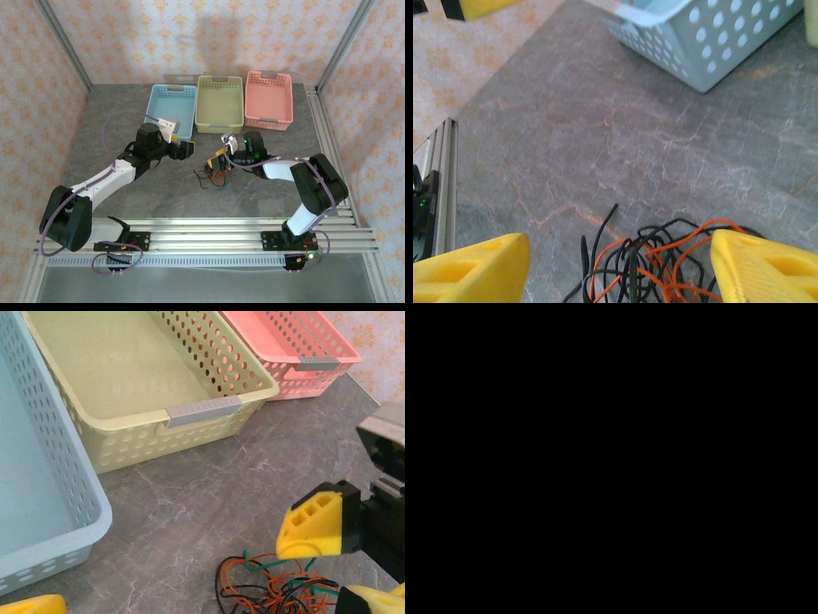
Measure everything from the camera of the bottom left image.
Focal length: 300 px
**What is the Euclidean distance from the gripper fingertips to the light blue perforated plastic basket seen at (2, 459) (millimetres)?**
237

